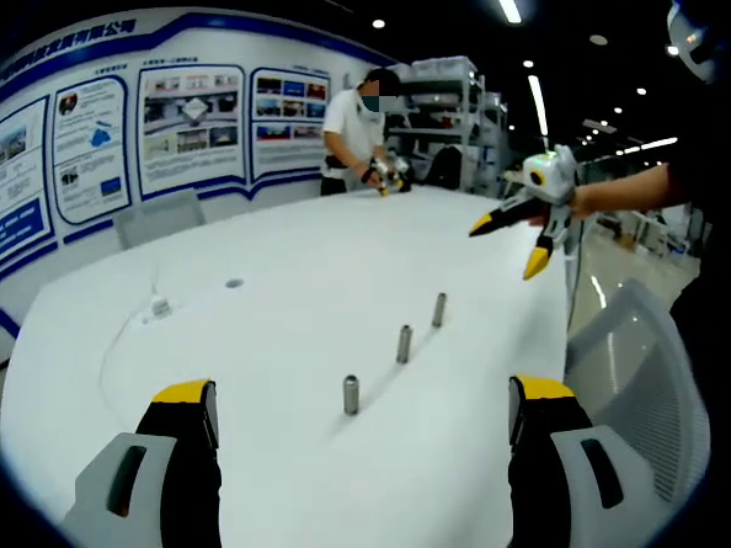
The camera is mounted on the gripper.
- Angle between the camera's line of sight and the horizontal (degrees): 27
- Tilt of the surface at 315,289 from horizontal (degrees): 0
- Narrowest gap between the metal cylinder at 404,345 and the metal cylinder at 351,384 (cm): 9.0
